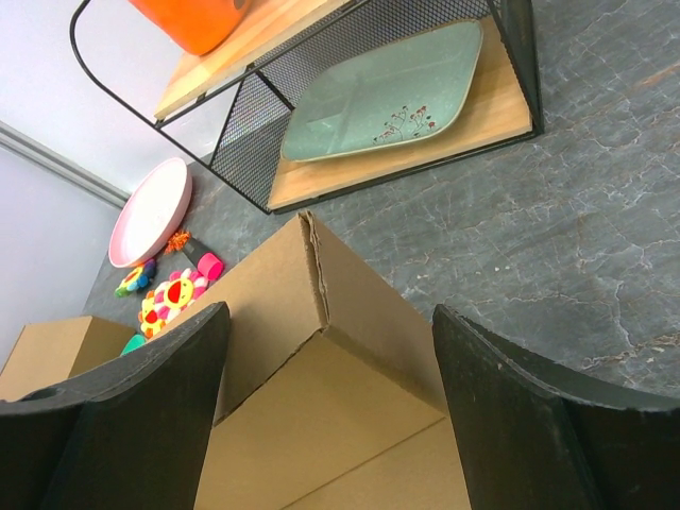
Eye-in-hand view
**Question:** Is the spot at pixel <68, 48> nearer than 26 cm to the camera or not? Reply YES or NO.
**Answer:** NO

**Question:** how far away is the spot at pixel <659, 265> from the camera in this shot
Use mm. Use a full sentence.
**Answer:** The depth of the spot at pixel <659, 265> is 233 mm.

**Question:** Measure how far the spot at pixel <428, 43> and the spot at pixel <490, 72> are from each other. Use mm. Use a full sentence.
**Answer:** The distance of the spot at pixel <428, 43> from the spot at pixel <490, 72> is about 72 mm.

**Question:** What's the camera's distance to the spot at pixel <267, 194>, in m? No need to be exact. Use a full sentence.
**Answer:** Measured from the camera, the spot at pixel <267, 194> is 0.50 m away.

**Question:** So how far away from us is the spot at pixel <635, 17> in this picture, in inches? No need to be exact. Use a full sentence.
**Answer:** Along the camera's viewing axis, the spot at pixel <635, 17> is 12 in out.

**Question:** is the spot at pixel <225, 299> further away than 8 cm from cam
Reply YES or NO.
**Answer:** YES

